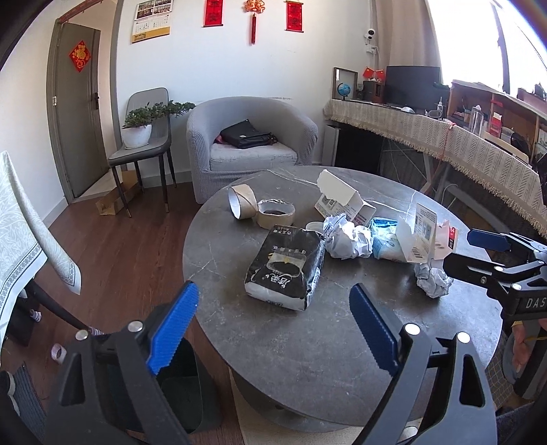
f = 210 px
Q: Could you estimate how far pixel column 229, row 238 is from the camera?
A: 9.5 inches
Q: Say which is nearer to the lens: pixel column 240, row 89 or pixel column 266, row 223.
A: Pixel column 266, row 223
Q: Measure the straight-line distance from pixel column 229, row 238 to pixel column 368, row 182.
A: 12.7 inches
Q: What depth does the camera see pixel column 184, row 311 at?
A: 3.5 inches
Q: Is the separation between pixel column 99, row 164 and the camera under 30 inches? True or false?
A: False
